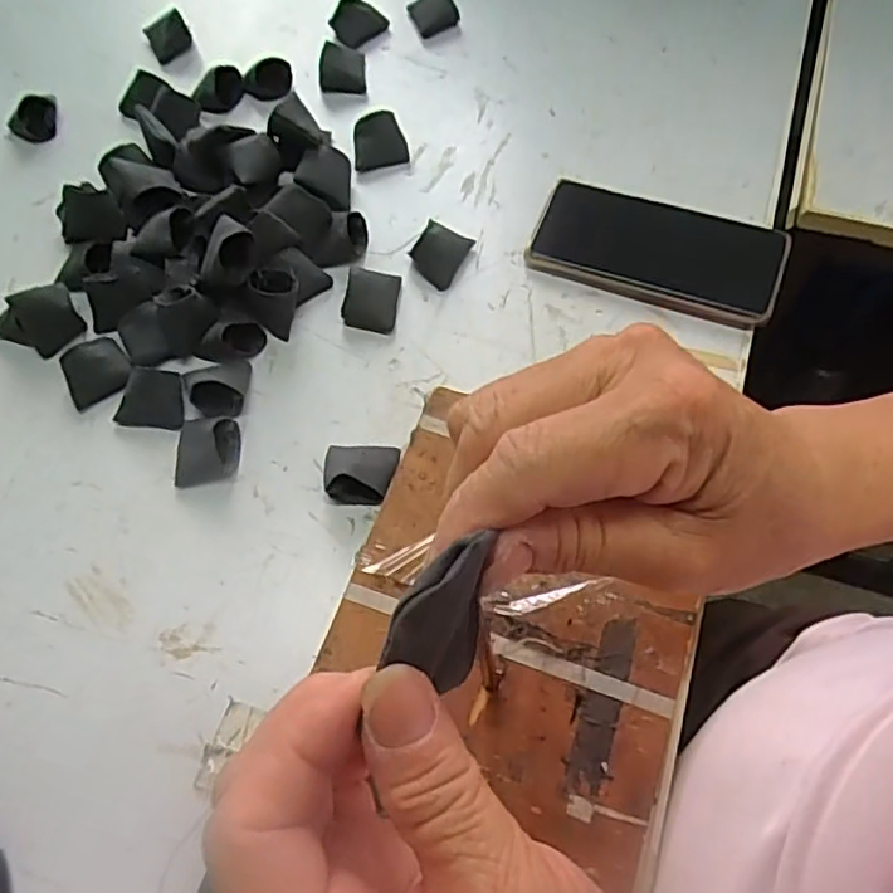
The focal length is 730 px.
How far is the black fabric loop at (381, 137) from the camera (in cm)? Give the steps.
Opposite edges: (380, 110), (380, 169)
Actual size ≈ 4.3 cm
Size in the image = 169 - 110 = 59 px
Depth = focal length · actual size / size in the image = 730 · 4.3 / 59 = 53.2 cm
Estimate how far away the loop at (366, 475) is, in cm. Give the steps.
Opposite edges: (323, 469), (396, 469)
Actual size ≈ 4.3 cm
Size in the image = 396 - 323 = 73 px
Depth = focal length · actual size / size in the image = 730 · 4.3 / 73 = 43.0 cm
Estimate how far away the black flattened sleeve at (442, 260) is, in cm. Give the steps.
Opposite edges: (455, 231), (425, 280)
Actual size ≈ 3.9 cm
Size in the image = √((455 - 425)² + (280 - 231)²) = 57 px
Depth = focal length · actual size / size in the image = 730 · 3.9 / 57 = 49.9 cm
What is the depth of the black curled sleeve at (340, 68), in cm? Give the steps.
Opposite edges: (338, 43), (338, 94)
Actual size ≈ 4.0 cm
Size in the image = 94 - 43 = 51 px
Depth = focal length · actual size / size in the image = 730 · 4.0 / 51 = 57.3 cm
